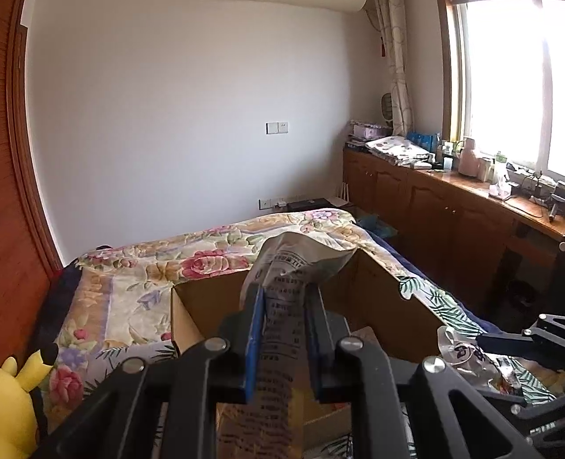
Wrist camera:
Tell me how far it is between the open cardboard box at <204, 304> and the long thin silver snack packet at <284, 282>. -> 307 millimetres
what is distance between the floral quilt at <147, 273> and the spot at pixel <449, 318> -> 1039 millimetres
What's the distance to the spot at pixel <449, 318> from the camera position? -> 425 millimetres
Range to the spot at pixel <324, 446>? -> 249 millimetres
Give the depth of the open cardboard box at <204, 304> relative to the camera. -> 382 millimetres
Which one is deeper in the image, the long thin silver snack packet at <284, 282> or the floral quilt at <147, 273>? -> The floral quilt
Need the closer of the spot at pixel <328, 110> and the spot at pixel <236, 261> to the camera. -> The spot at pixel <236, 261>
